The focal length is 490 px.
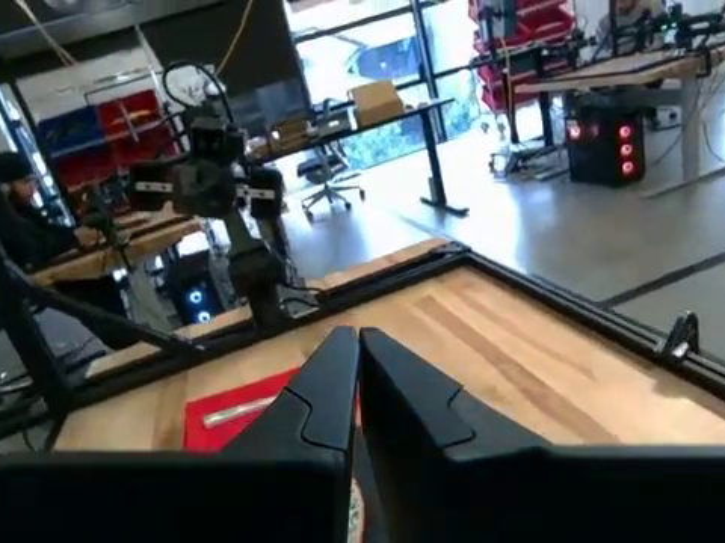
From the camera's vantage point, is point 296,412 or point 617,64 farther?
point 617,64

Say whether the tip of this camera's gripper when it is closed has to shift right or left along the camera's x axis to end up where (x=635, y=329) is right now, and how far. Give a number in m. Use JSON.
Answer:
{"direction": "right", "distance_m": 0.306}

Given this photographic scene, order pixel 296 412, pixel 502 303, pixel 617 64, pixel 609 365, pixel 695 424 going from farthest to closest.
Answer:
pixel 617 64
pixel 502 303
pixel 609 365
pixel 695 424
pixel 296 412

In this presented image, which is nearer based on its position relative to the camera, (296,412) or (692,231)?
(296,412)

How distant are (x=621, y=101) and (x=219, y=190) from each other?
312.2 cm

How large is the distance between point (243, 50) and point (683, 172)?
3024mm

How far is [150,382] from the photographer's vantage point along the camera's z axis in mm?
770

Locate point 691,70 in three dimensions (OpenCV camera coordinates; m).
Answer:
(1.629, -1.005, 2.595)

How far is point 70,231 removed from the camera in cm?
214.0

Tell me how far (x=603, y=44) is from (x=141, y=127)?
10.719 ft

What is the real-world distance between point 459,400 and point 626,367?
1.836 ft

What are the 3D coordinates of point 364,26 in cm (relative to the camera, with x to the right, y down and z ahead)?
(1.0, -208.6, 420.9)

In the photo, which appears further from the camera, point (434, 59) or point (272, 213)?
point (434, 59)

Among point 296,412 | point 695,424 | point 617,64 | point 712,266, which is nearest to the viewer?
point 296,412

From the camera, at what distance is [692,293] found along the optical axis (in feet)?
6.336

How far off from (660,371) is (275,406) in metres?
0.574

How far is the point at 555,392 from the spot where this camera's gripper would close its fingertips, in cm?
48.9

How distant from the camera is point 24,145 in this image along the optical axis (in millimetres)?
3477

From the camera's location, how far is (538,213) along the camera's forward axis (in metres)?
3.067

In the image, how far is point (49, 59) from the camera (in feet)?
11.394

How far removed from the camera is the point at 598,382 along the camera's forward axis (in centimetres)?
54.3

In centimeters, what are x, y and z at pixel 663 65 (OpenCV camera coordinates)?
(152.5, -104.9, 263.8)

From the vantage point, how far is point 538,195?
334.2 centimetres

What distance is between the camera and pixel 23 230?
76.34 inches

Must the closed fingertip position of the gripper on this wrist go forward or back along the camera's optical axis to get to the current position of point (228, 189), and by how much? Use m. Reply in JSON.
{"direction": "forward", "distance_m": 0.466}

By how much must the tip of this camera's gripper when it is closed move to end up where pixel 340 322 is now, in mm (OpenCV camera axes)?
(-39, 64, 696)

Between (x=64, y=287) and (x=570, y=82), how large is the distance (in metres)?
2.886
